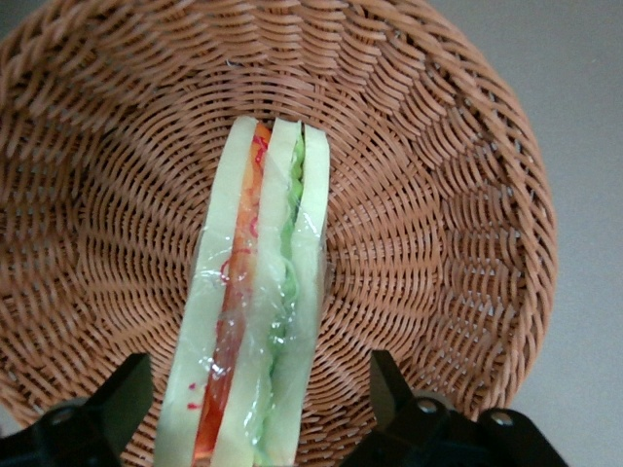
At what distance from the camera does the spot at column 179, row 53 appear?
~18.5 cm
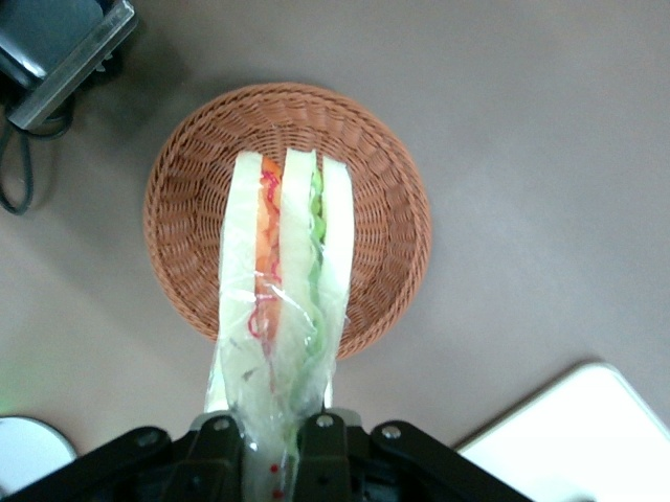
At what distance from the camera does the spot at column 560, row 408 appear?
~50.8 cm
